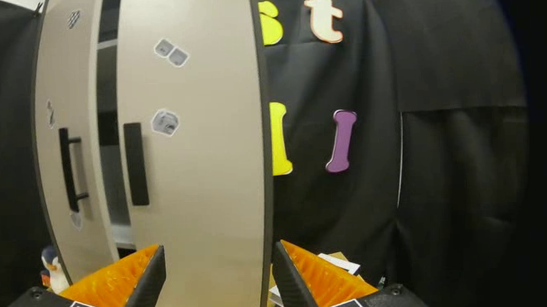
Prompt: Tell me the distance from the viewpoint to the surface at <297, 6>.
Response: Roughly 101.3 centimeters.

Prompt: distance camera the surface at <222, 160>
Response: Roughly 40.8 centimeters.

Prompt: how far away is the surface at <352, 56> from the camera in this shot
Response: Roughly 108.3 centimeters.

